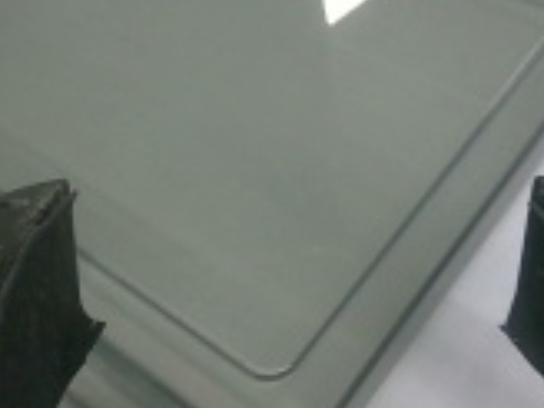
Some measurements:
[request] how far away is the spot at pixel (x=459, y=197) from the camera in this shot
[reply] Approximately 6.0 inches.
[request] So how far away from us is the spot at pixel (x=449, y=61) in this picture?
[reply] Approximately 6.6 inches.
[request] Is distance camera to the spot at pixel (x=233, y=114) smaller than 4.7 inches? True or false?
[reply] False.
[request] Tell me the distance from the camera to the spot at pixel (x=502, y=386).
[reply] Approximately 5.2 inches.
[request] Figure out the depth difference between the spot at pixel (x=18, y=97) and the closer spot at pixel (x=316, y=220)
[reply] Approximately 1.6 inches.
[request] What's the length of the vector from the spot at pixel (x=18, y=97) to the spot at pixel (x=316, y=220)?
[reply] Approximately 3.7 inches.
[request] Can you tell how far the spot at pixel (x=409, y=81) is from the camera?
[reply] Approximately 6.6 inches.
